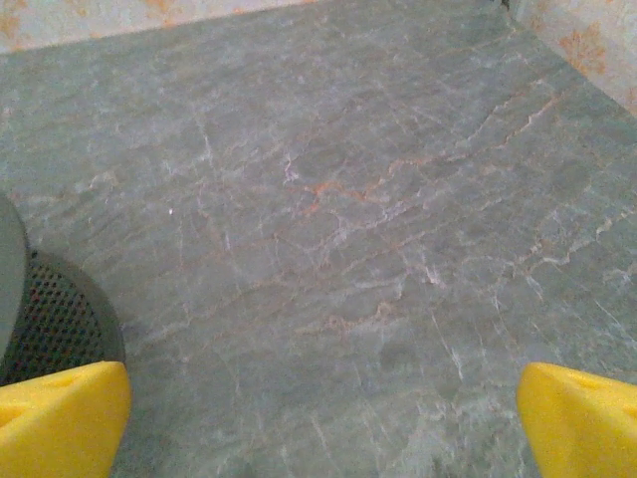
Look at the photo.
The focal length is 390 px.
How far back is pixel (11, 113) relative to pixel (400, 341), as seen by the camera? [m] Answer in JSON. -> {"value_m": 0.132}
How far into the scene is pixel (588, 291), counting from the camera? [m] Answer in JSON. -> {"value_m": 0.177}
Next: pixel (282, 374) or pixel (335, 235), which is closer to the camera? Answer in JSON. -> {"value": "pixel (282, 374)"}
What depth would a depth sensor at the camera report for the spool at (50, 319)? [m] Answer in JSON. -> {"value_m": 0.177}
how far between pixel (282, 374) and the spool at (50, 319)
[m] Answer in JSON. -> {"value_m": 0.111}
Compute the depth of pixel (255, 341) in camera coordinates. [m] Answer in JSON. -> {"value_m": 0.173}
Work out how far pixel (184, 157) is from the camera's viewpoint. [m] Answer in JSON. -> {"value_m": 0.254}
